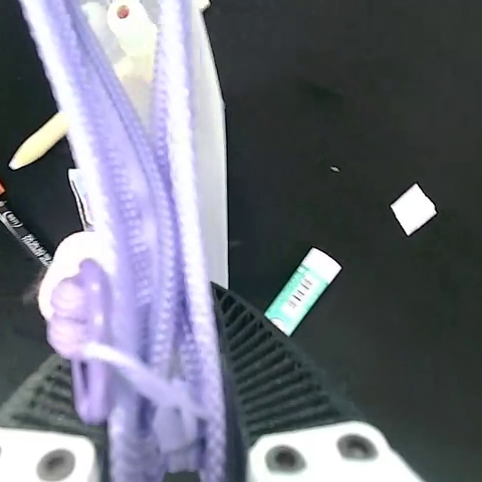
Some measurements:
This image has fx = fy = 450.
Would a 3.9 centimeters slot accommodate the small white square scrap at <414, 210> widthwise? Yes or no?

Yes.

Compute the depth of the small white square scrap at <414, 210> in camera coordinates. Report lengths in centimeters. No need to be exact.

It's about 29 centimeters away.

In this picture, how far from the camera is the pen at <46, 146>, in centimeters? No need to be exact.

26 centimeters.

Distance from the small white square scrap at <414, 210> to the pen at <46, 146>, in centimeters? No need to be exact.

Somewhere around 23 centimeters.

